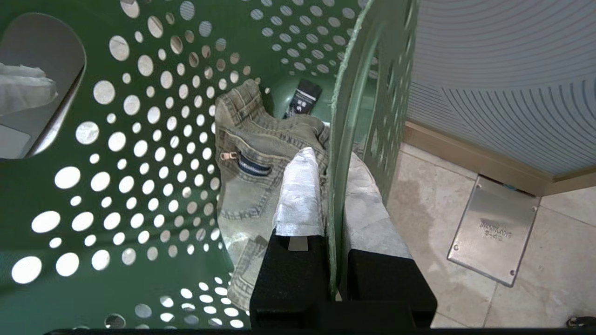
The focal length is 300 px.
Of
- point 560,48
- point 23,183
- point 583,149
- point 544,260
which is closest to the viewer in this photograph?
point 23,183

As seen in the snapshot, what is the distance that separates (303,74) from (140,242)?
11.33 inches

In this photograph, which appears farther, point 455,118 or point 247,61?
point 455,118

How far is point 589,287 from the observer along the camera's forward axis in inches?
27.07

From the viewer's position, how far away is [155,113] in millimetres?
281

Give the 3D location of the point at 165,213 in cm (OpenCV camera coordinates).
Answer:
(-14.1, 4.9, 31.6)

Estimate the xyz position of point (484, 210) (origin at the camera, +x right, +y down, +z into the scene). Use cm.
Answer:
(48.4, 11.1, 76.4)

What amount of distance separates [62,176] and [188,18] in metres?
0.179

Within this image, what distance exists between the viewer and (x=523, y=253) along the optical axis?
716mm

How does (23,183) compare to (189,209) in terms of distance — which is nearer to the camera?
(23,183)

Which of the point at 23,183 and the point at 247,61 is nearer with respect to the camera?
the point at 23,183

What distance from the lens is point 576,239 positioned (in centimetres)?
71.2

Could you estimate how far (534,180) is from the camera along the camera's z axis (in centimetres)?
62.3

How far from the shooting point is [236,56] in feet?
1.173

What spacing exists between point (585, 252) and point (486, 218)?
22.9 centimetres

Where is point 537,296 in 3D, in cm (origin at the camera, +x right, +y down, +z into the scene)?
(57.3, 31.1, 70.2)

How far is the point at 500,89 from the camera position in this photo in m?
0.436

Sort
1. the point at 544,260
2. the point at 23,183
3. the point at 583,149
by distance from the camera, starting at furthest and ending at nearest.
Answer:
1. the point at 544,260
2. the point at 583,149
3. the point at 23,183

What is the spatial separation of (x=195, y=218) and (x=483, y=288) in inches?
28.38

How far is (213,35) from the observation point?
0.320m

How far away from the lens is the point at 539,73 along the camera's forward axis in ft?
1.247

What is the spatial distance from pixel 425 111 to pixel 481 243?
402 millimetres

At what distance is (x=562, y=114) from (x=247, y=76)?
1.469 ft
